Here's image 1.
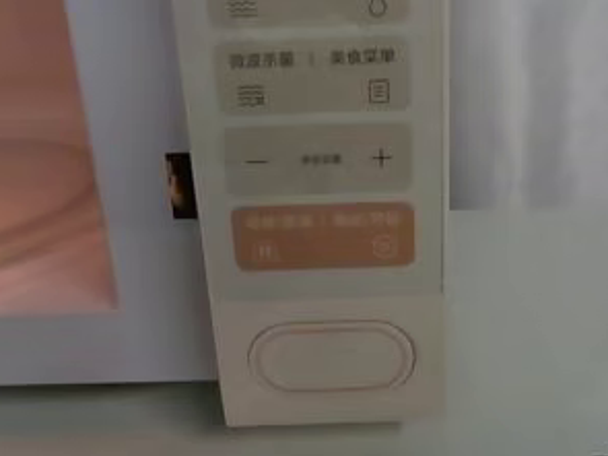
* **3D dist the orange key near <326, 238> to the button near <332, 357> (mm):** 45
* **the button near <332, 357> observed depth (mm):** 280
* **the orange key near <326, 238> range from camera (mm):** 262
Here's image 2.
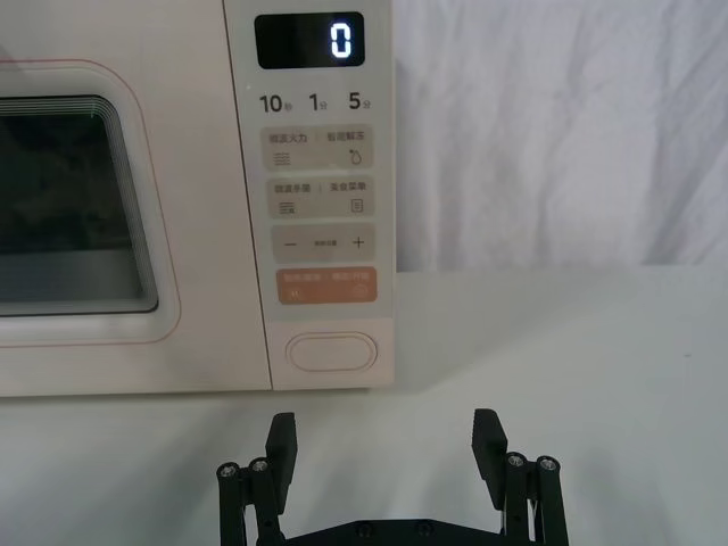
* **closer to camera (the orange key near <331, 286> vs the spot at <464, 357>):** orange key near <331, 286>
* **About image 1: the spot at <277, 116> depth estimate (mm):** 247
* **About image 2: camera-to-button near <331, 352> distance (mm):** 279
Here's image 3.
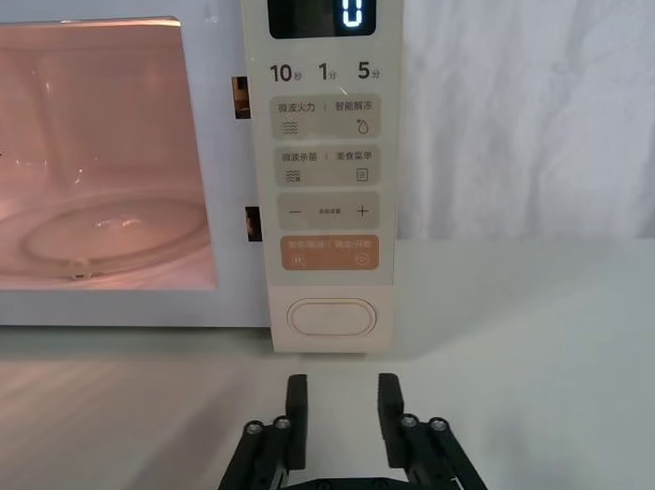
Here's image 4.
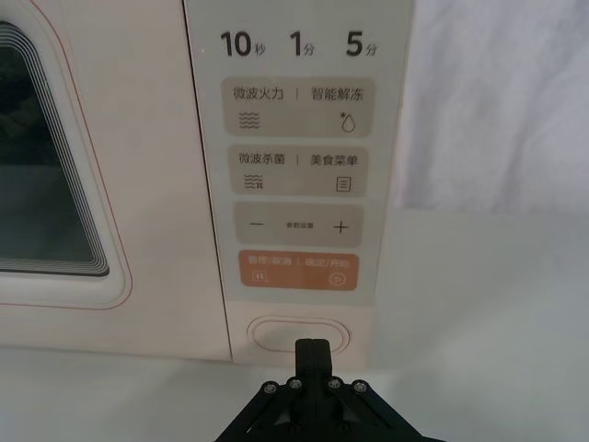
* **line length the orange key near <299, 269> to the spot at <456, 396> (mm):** 131
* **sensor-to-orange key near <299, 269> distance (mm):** 177
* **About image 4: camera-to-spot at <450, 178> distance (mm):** 467
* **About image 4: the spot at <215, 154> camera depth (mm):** 151
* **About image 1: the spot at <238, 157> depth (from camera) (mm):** 253
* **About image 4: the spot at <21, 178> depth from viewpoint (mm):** 173
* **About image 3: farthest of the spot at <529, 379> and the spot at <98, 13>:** spot at <529, 379>
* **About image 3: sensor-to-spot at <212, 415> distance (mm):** 252
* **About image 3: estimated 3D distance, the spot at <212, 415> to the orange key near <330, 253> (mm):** 121
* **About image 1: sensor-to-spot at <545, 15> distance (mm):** 521
